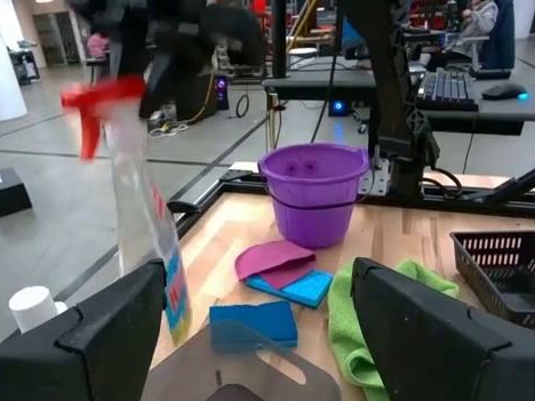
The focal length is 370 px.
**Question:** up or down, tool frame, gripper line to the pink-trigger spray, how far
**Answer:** up 36 millimetres

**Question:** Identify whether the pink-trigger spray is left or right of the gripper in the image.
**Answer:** left

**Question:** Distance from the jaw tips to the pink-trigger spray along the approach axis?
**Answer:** approximately 199 millimetres

